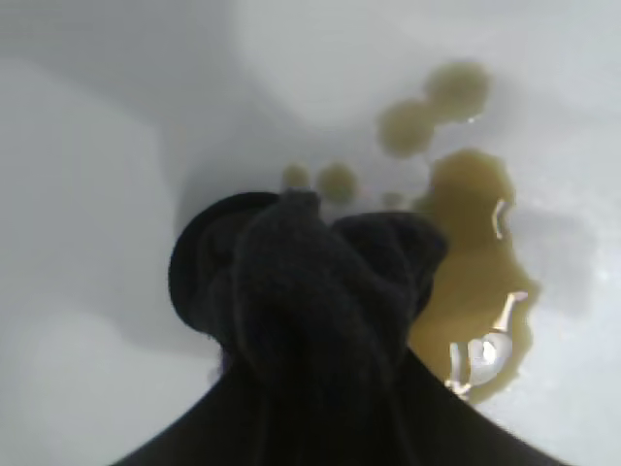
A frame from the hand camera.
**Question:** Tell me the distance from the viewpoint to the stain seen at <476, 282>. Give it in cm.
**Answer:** Close to 12.7 centimetres.

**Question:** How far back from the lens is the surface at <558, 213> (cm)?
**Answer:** The depth is 12.0 centimetres.

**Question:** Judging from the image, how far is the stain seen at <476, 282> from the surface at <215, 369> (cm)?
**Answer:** Roughly 7.6 centimetres in a straight line.

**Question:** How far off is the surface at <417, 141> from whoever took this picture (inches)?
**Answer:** 4.7 inches.

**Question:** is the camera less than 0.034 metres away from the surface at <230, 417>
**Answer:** No

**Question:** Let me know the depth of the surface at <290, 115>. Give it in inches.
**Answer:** About 4.8 inches from the camera.

